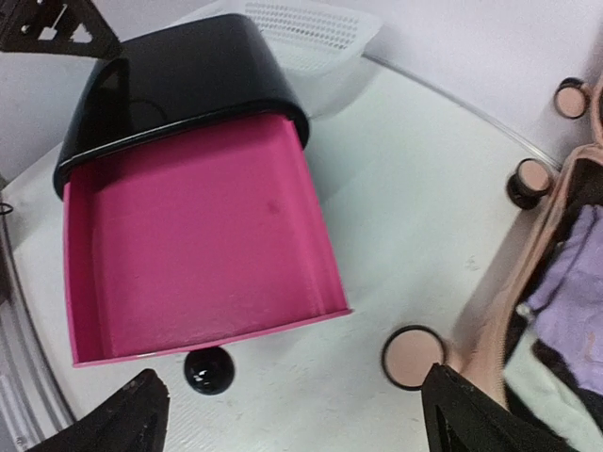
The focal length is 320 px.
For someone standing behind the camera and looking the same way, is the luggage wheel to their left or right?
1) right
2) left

1

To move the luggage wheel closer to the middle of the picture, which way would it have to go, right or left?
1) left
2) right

1

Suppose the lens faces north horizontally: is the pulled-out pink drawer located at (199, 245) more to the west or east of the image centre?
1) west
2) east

1

